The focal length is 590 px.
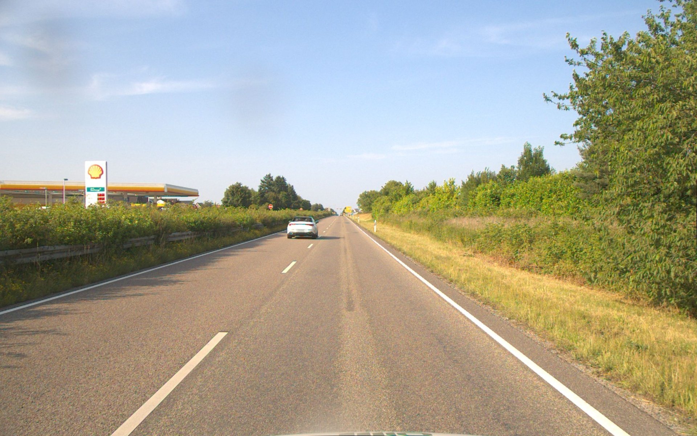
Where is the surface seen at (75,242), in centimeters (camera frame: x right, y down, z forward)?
(-642, 62, 1349)

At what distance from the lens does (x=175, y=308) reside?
967 centimetres

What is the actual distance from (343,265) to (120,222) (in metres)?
6.64

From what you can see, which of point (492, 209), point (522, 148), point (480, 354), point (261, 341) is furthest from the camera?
point (522, 148)

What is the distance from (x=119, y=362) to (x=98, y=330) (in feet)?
6.14

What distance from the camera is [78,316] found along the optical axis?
8759 mm

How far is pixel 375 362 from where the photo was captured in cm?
621

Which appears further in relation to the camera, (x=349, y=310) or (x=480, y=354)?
(x=349, y=310)

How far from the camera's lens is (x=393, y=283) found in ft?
44.7

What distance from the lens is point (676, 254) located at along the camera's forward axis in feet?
35.4

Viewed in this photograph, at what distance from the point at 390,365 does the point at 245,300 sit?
16.5ft

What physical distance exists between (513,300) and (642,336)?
2.53 metres

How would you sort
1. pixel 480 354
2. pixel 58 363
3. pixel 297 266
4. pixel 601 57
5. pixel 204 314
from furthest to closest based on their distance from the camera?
1. pixel 297 266
2. pixel 601 57
3. pixel 204 314
4. pixel 480 354
5. pixel 58 363

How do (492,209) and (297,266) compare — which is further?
(492,209)

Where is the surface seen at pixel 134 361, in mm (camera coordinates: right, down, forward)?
(-2295, 1467, 6136)

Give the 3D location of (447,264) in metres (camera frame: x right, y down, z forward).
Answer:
(2.94, 1.50, 18.43)

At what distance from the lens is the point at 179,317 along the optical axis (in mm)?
8836

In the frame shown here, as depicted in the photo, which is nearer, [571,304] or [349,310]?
[349,310]

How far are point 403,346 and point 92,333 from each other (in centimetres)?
403

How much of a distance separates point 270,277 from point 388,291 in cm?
380

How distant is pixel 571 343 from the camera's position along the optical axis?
7.27 m

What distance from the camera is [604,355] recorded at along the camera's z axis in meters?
6.63

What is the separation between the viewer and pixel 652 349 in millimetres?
6989
